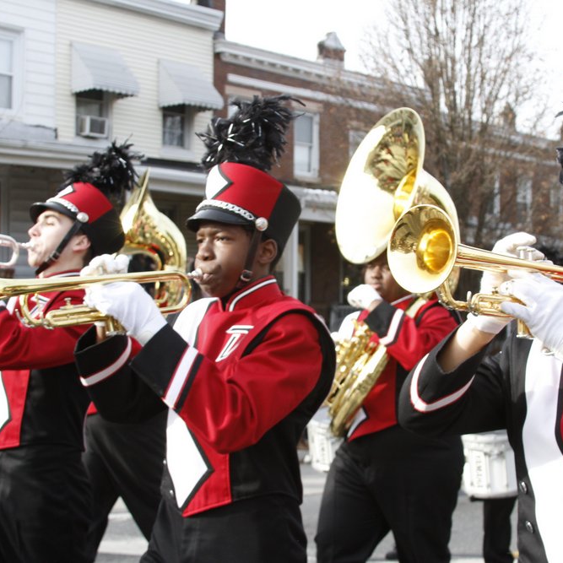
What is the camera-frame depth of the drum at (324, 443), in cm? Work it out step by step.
Edges: (322, 406), (326, 472)
Physical size across the view ≈ 40.7 cm
Size in pixels = sqrt((326 - 322)^2 + (472 - 406)^2) = 66 px
Focal length ≈ 850 px
Depth = focal length * physical size / size in pixels = 850 * 40.7 / 66 = 524.2 cm
